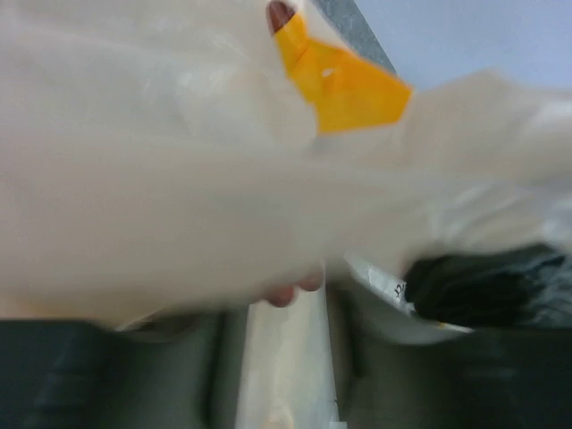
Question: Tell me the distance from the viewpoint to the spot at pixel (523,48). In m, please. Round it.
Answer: 0.47

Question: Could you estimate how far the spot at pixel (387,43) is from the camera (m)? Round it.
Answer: 0.53

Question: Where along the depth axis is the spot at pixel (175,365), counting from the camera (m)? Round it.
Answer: 0.05

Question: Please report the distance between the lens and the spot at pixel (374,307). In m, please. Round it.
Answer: 0.09

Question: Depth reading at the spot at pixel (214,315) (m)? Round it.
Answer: 0.08

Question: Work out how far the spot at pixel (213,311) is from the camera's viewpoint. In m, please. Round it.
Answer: 0.09

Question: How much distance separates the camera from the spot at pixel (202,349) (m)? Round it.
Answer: 0.07

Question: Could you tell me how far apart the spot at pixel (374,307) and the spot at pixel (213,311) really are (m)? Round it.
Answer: 0.04

